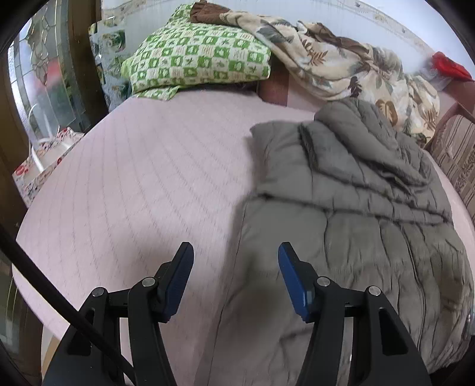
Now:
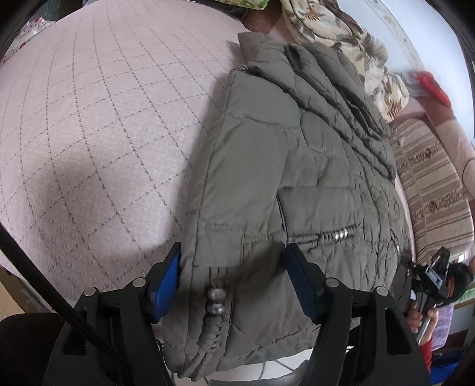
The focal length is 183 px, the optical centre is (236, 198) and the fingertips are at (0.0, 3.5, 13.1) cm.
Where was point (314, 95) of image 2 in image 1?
[338, 193]
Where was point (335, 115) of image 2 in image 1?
[367, 200]
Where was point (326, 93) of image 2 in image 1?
[351, 180]
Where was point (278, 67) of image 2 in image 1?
[289, 181]
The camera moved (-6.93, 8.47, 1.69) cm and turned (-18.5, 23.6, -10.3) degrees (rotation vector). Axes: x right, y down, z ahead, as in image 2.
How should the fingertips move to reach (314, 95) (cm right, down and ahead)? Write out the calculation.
Match in image 1: (338, 193)
Lens distortion: too large to triangulate
Estimated depth ≈ 21.4 cm
Right of the camera ≈ 11.2 cm
Down from the camera ≈ -14.8 cm
From the fingertips = (right, down, depth) − fingertips = (11.2, -14.8, 21.4) − (0.0, 3.5, 13.1) = (11.2, -18.3, 8.3) cm
Is that point where the fingertips would close? no
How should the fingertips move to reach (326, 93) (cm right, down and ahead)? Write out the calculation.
Match in image 1: (351, 180)
Lens distortion: too large to triangulate
Estimated depth ≈ 22.5 cm
Right of the camera ≈ 14.0 cm
Down from the camera ≈ -16.4 cm
From the fingertips = (right, down, depth) − fingertips = (14.0, -16.4, 22.5) − (0.0, 3.5, 13.1) = (14.0, -19.9, 9.4) cm
Is that point where the fingertips would close? no
